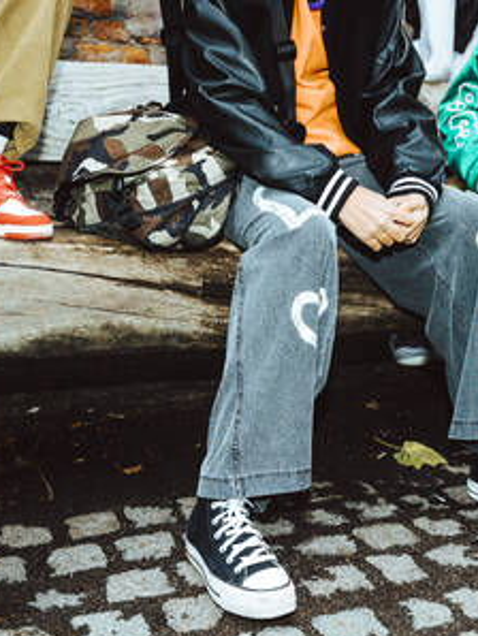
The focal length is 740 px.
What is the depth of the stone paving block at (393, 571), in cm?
171.6
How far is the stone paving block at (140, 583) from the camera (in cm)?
161.7
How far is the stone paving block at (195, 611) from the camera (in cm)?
151.5
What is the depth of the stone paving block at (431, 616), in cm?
153.9
